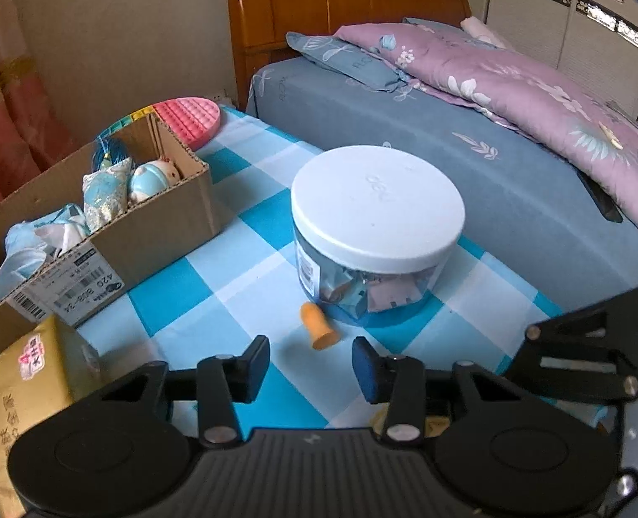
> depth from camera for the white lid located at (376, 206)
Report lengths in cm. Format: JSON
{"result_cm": 15.9}
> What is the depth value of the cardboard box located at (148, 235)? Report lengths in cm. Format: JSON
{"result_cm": 18.7}
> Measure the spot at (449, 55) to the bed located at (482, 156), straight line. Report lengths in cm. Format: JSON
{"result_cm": 38.8}
